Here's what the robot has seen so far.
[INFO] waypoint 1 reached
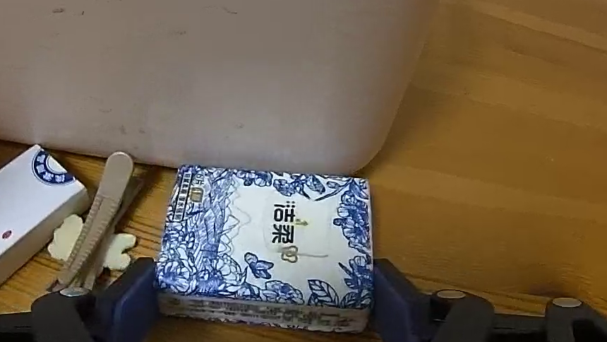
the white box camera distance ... 0.16 metres
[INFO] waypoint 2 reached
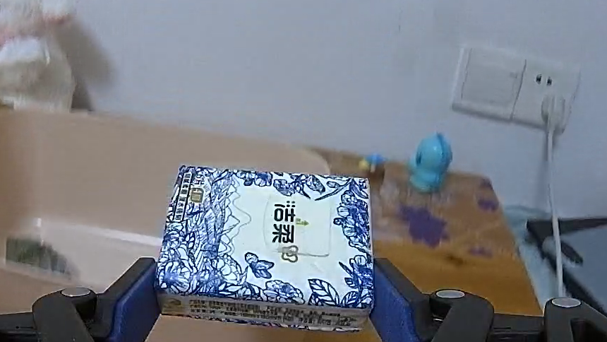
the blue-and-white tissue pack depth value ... 0.13 metres
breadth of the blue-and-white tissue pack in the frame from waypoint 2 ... 0.05 metres
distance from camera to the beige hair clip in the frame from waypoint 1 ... 0.17 metres
